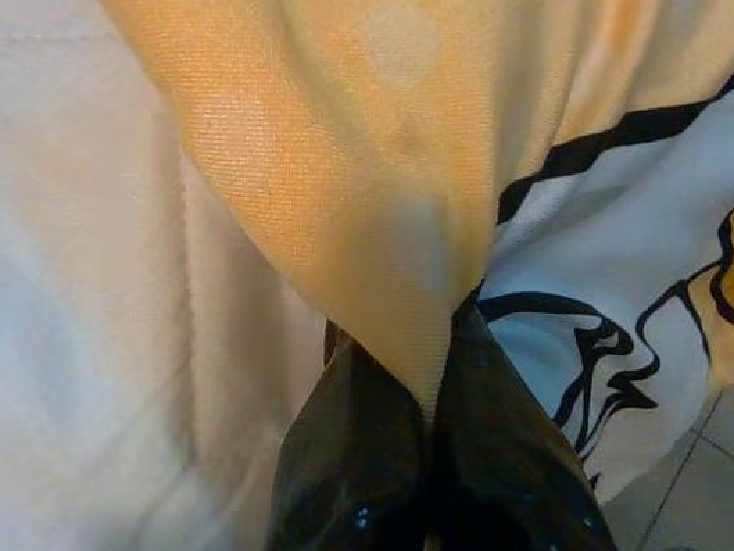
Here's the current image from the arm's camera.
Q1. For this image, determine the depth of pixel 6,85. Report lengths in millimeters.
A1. 102 millimeters.

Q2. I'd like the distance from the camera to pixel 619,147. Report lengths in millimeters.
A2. 112 millimeters.

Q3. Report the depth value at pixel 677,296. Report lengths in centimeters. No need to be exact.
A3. 17 centimeters.

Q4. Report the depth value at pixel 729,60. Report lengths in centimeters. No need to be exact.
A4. 11 centimeters.

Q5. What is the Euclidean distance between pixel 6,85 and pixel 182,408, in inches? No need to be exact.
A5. 3 inches.

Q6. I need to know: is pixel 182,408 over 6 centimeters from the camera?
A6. Yes.

